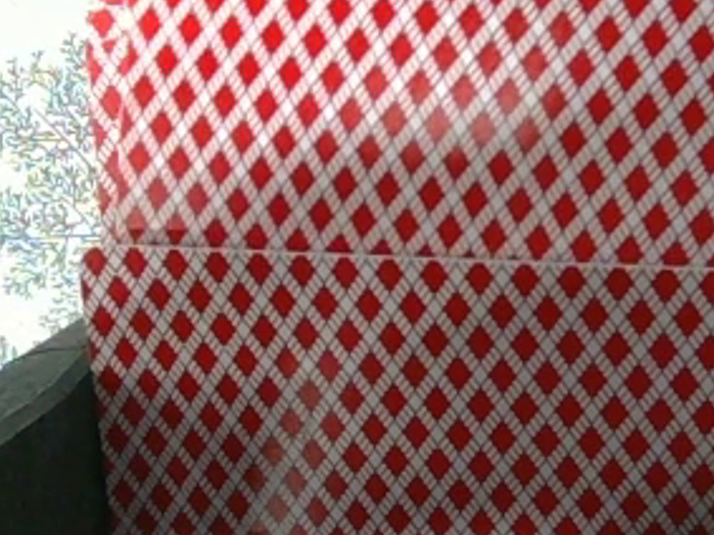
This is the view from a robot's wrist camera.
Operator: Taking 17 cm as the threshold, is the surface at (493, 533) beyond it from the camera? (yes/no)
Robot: No
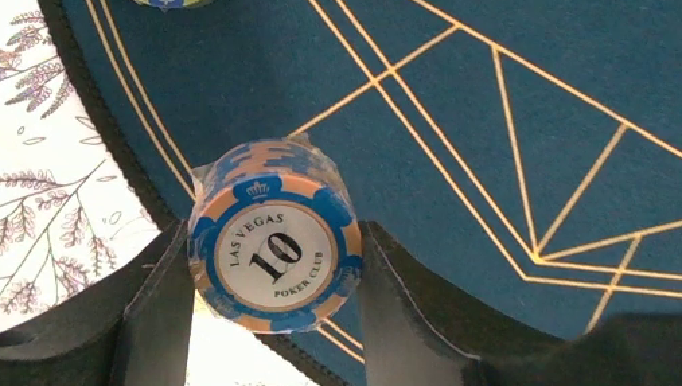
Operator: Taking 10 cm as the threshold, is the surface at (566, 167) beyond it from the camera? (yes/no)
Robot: Yes
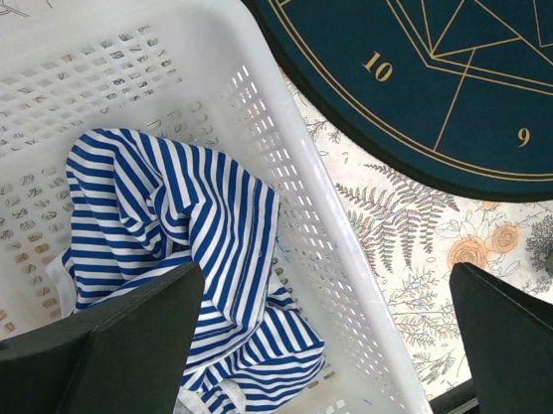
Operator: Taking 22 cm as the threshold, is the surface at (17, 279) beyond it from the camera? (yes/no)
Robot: Yes
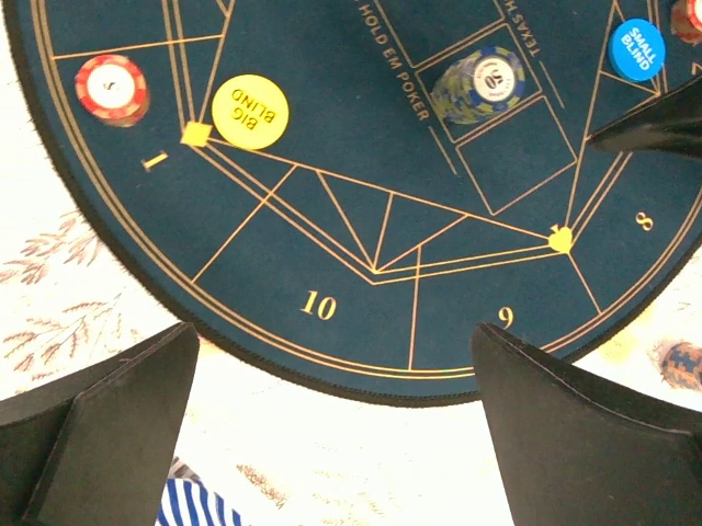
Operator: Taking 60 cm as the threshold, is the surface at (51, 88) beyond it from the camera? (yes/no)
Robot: No
